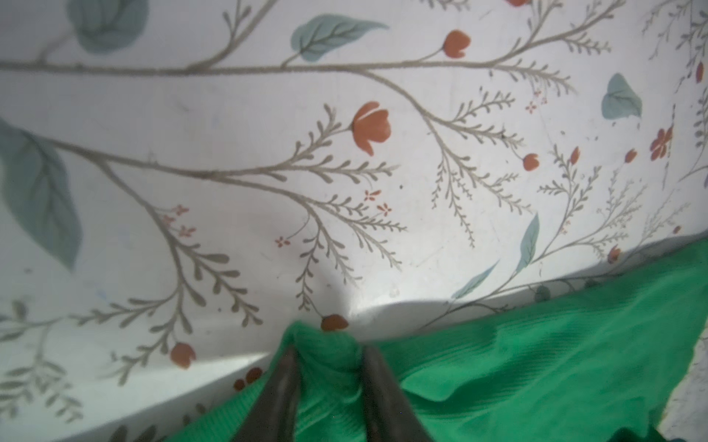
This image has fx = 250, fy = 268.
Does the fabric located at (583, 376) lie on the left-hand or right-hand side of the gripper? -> right
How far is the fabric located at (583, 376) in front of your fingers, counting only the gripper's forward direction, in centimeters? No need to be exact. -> 4 cm
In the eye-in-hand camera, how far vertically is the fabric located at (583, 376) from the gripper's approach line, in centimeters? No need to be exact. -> 7 cm down
